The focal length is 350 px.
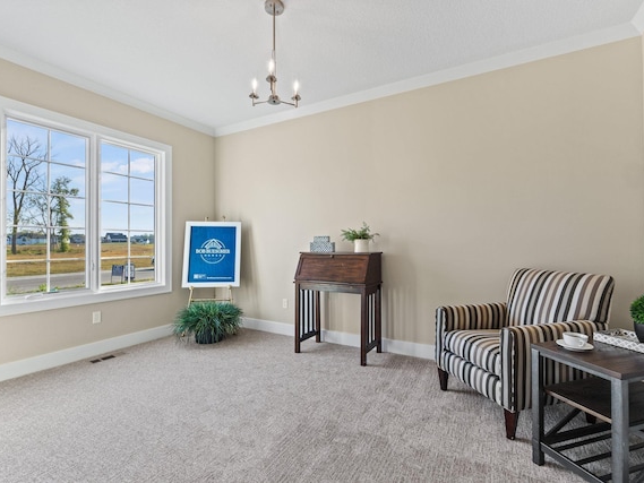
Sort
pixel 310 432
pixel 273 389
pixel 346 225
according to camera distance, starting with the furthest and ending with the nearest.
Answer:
pixel 346 225 → pixel 273 389 → pixel 310 432

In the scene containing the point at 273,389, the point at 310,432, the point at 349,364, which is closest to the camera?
the point at 310,432

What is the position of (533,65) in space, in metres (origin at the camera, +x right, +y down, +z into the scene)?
(1.79, -1.49, 2.90)

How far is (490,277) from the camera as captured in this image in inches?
121

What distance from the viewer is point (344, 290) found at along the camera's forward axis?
11.0ft

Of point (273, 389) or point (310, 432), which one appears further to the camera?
point (273, 389)

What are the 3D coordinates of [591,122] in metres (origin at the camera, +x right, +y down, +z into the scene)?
(2.11, -0.93, 2.68)

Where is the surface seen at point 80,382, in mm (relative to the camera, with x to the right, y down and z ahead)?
(-1987, 1168, 2924)

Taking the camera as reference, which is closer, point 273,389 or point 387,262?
point 273,389

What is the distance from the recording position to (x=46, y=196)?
3.35m

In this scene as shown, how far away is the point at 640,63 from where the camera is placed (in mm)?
2540

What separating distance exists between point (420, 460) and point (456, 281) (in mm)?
1717

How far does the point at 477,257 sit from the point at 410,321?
91 cm

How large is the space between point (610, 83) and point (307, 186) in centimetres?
287

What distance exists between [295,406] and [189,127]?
12.2 feet

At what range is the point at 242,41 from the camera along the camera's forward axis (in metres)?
2.83

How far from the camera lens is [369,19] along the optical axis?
2.58 m

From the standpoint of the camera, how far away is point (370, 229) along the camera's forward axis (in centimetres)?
370

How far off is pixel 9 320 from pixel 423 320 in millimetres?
3686

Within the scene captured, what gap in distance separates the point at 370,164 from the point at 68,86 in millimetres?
3050

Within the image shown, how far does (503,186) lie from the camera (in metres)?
3.02

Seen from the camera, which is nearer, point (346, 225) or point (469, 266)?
point (469, 266)

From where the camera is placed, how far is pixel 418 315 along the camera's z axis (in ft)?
11.2
